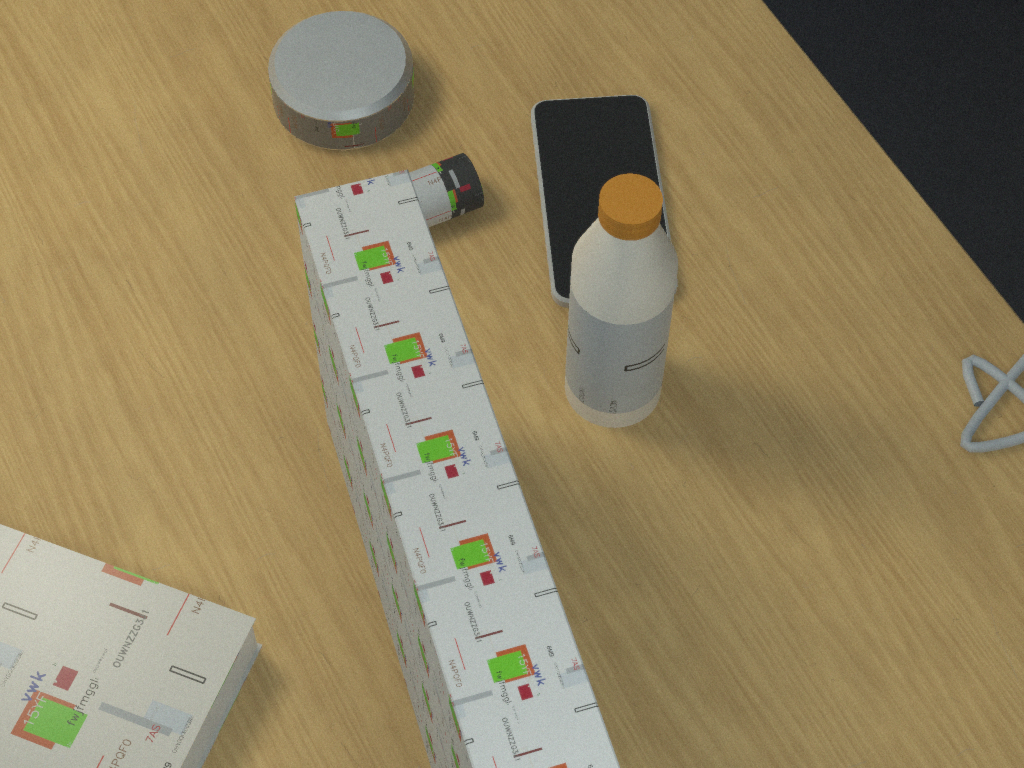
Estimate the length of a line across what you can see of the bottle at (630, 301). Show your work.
True span ~ 5.1 cm
Edge pixels: (570, 296), (672, 305)
Apparent span = sqrt((672 - 570)**2 + (305 - 296)**2) = 102 px
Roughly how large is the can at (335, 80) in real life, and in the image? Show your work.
True span ~ 8.4 cm
Edge pixels: (270, 84), (413, 76)
Apparent span = sqrt((413 - 270)**2 + (84 - 76)**2) = 143 px
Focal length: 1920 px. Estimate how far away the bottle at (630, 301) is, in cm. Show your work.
Distance = focal length * true span / apparent span = 1920 * 5.1 / 102 = 96.0 cm
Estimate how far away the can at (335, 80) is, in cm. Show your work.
Distance = focal length * true span / apparent span = 1920 * 8.4 / 143 = 112.8 cm
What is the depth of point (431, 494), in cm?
78.3
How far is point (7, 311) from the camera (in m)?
1.070
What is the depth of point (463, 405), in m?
0.805
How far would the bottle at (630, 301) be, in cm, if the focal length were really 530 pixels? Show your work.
Distance = focal length * true span / apparent span = 530 * 5.1 / 102 = 26.5 cm
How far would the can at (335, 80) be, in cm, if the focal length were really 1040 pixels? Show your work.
Distance = focal length * true span / apparent span = 1040 * 8.4 / 143 = 61.1 cm
